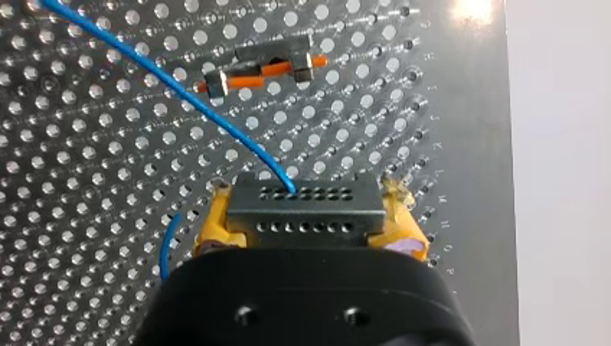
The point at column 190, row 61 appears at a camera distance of 12 inches.
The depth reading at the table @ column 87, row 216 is 14 inches.
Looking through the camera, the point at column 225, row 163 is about 13 inches away.
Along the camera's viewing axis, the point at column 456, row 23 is 12 inches out.
